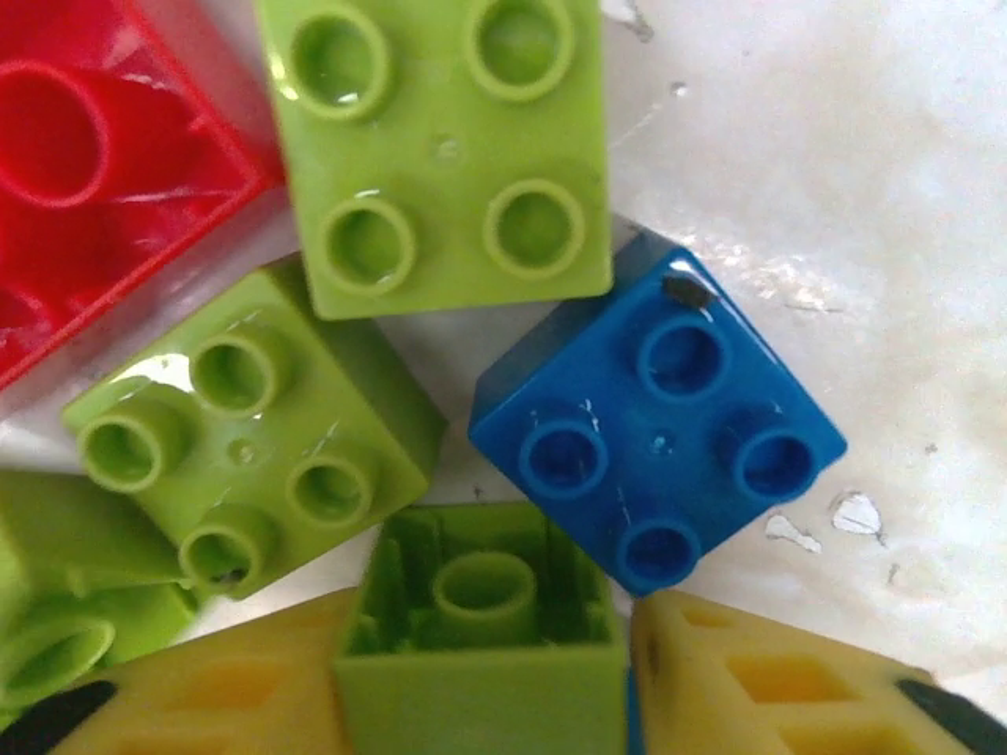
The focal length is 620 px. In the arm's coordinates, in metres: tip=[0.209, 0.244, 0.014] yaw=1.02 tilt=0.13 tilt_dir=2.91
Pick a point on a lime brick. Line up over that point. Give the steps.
Lime brick: pixel (479, 590)
Going straight down, the gripper lands at: (507, 618)
Error right in the image ≈ -0.004 m
Error up in the image ≈ 0.010 m
Image right, in the arm's axes = (cos(yaw), sin(yaw)) = (cos(1.02), sin(1.02)) = (0.523, 0.852)
Image up, in the arm's axes = (-sin(yaw), cos(yaw)) = (-0.852, 0.523)
Move = error right * image right + error up * image up = -0.004 * (0.523, 0.852) + 0.010 * (-0.852, 0.523) = (-0.011, 0.002) m
New position = tip + move = (0.209, 0.244) + (-0.011, 0.002) = (0.198, 0.246) m
Distance to move = sqrt((-0.011)^2 + 0.002^2) = 0.011 m
Lined up to begin with (within 0.02 m)? 0.011 < 0.02, so yes
